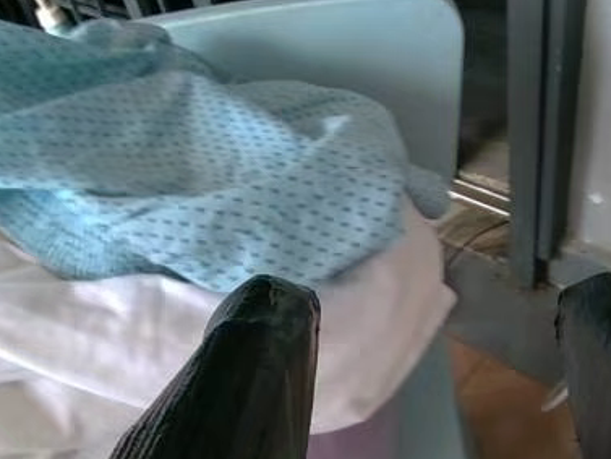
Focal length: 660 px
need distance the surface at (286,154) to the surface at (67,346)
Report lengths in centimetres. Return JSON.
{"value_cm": 13.3}

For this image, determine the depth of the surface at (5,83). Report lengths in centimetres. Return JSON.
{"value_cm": 34.5}

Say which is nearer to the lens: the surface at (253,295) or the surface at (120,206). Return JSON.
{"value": "surface at (253,295)"}

